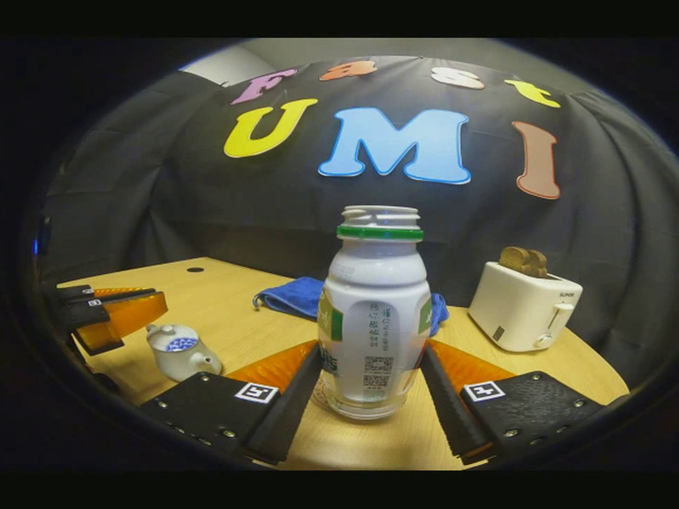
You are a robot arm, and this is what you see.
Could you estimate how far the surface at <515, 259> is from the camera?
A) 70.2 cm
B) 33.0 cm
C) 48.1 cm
B
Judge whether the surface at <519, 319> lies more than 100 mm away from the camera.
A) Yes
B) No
A
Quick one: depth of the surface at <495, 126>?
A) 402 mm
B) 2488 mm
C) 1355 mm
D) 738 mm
A
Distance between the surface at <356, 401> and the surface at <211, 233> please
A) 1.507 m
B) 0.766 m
B
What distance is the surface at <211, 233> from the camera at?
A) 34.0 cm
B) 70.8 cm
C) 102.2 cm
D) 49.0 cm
B
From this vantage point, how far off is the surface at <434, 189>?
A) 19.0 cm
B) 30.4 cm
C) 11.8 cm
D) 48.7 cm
D
